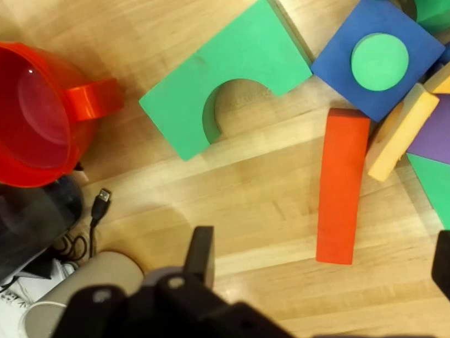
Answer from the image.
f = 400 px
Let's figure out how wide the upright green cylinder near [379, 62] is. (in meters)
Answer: 0.039
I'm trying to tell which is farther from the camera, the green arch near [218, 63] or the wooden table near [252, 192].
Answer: wooden table
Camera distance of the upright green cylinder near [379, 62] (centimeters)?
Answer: 28.2
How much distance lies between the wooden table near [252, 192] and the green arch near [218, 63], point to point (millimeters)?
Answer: 145
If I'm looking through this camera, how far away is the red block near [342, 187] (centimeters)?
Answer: 37.7
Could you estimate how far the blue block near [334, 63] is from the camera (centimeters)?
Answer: 33.3
